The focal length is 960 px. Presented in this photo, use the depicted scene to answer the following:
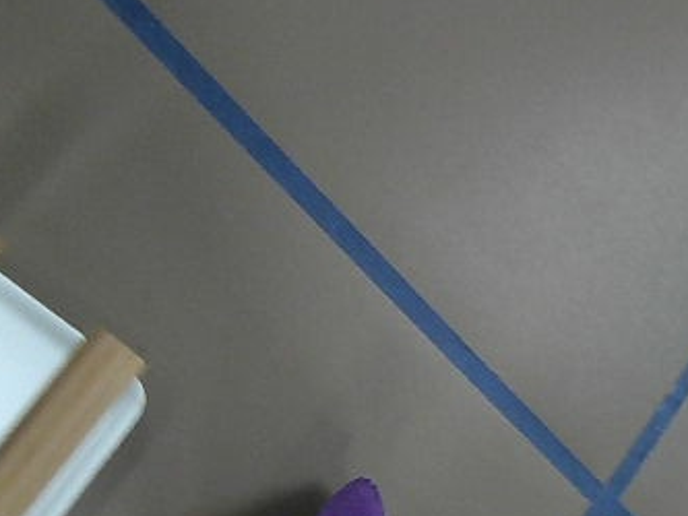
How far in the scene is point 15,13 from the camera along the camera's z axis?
0.336 metres

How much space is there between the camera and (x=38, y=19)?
1.110 feet

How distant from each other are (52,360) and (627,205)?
0.243 metres

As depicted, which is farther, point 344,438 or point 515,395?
point 515,395

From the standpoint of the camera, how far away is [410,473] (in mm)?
373

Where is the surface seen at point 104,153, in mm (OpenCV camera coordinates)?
(-81, -35, 342)

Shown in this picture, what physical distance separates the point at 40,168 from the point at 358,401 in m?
0.138

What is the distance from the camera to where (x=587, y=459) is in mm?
402

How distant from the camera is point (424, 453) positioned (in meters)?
0.375

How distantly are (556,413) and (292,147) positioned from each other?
15.5 cm

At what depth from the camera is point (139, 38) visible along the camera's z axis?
34.9 cm

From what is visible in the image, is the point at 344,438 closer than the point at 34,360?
No

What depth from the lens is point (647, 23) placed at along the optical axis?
1.393ft

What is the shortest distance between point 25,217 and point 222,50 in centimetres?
9.0

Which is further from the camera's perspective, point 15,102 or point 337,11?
point 337,11

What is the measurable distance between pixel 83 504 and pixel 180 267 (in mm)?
88

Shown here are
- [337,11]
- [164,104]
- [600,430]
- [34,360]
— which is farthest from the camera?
[600,430]

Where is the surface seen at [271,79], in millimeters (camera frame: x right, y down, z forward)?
(-26, -65, 364)

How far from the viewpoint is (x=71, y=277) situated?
13.23 inches

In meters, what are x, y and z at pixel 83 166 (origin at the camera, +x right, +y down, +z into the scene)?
(-0.087, -0.030, 0.340)

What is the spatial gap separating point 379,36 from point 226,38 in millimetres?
59

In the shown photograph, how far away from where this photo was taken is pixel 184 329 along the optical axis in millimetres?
347

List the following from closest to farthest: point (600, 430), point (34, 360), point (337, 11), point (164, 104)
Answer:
1. point (34, 360)
2. point (164, 104)
3. point (337, 11)
4. point (600, 430)
